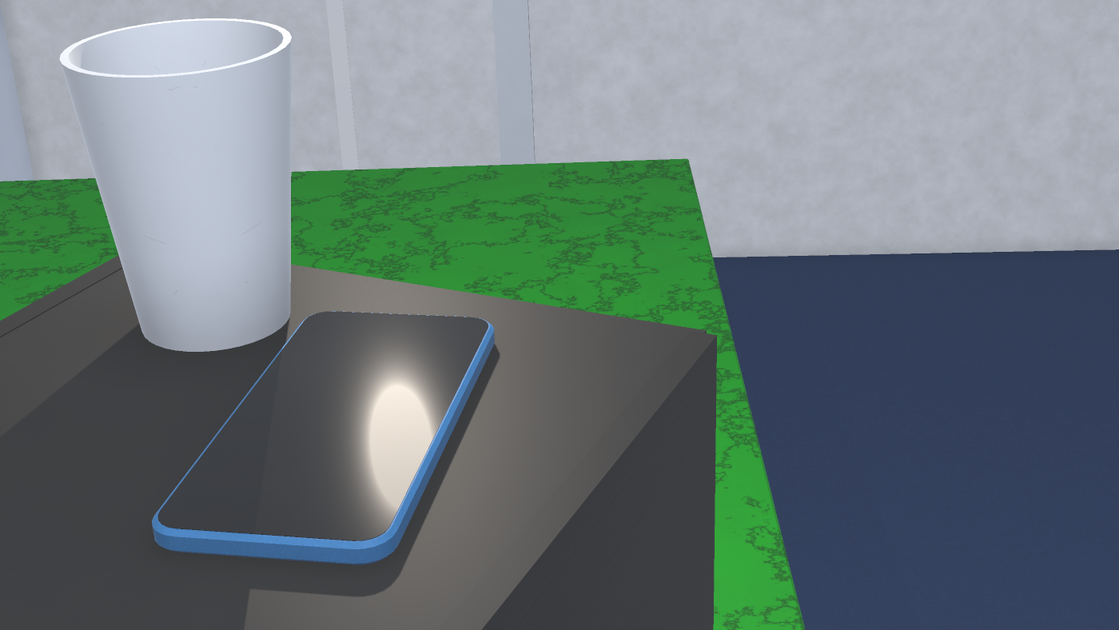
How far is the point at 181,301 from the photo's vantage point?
561 mm

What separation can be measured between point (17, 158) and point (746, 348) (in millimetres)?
1883

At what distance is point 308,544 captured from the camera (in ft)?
1.434

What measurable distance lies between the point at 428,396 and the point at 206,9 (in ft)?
10.923

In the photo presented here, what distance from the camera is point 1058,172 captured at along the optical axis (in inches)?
147.98

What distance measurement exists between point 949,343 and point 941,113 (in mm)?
653

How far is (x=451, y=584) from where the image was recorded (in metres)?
0.428

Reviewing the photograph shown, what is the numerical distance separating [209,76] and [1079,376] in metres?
2.981

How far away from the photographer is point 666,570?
555 millimetres

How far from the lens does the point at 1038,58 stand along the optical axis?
3.637m

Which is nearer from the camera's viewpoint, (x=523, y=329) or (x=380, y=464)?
(x=380, y=464)

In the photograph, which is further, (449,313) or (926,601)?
(926,601)

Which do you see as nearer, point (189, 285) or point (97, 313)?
point (189, 285)

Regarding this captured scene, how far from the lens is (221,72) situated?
52.1 centimetres

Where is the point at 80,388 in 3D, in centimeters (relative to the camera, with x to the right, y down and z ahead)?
(-17.7, 2.7, 54.9)

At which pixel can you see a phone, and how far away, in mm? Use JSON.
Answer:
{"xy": [331, 441], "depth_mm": 489}

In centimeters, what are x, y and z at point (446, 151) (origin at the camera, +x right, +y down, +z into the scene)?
(-28.8, -41.6, 378.4)

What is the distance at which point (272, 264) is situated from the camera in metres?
0.573
